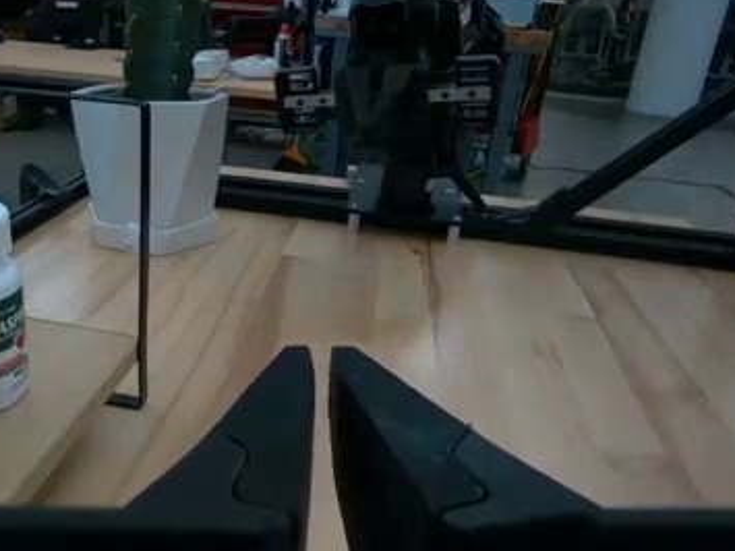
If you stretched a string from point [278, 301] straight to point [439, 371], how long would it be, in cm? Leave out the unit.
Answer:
14.5
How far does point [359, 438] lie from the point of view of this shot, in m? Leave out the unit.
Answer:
0.088
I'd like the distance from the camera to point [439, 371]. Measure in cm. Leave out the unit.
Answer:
47.5
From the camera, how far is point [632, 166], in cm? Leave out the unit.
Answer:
71.8
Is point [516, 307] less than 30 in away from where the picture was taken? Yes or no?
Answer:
yes
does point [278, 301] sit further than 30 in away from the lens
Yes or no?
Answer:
no
